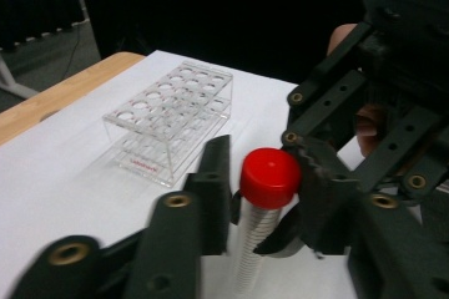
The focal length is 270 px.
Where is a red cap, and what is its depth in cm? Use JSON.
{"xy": [270, 177], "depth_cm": 9.4}
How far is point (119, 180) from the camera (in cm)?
31.2
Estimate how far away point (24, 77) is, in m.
1.604
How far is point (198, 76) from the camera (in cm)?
35.8
